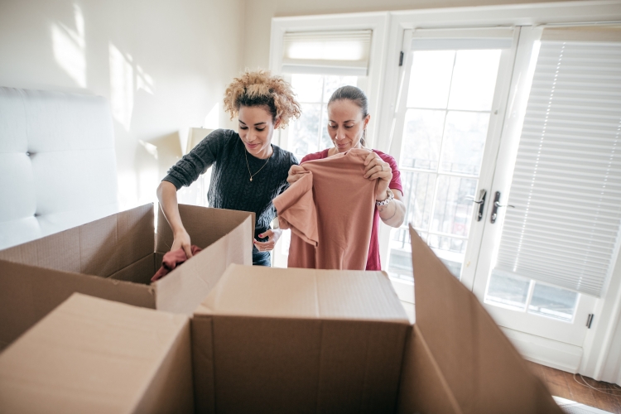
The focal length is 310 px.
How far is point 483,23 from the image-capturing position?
2016 millimetres

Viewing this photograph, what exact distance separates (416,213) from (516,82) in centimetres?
108

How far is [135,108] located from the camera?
175 centimetres

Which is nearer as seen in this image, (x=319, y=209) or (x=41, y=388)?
(x=41, y=388)

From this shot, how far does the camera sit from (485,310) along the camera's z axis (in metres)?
0.34

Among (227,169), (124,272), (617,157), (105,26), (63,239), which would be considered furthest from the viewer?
(617,157)

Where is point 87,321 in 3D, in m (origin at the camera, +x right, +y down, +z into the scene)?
(-0.26, 0.14, 0.37)

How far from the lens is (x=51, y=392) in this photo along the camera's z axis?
0.29 metres

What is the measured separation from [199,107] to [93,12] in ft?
2.96

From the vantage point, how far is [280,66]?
99.3 inches

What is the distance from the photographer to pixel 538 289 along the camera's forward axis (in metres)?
2.20

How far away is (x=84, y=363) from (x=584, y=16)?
266cm

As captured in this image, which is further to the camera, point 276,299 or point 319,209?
point 319,209

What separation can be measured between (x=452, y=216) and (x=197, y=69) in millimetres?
2152

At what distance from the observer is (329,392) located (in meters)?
0.48

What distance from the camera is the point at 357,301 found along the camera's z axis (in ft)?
1.64

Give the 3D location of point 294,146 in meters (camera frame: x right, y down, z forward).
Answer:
(-0.14, -0.53, 2.70)

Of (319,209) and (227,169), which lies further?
(227,169)

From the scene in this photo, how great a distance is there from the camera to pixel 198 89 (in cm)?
227

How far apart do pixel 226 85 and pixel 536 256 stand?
8.65 ft

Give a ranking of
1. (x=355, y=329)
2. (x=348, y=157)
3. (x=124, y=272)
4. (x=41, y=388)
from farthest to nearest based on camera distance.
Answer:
(x=348, y=157)
(x=124, y=272)
(x=355, y=329)
(x=41, y=388)

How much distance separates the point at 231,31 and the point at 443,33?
1588 millimetres

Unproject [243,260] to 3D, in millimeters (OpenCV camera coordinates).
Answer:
(-156, 125, 729)
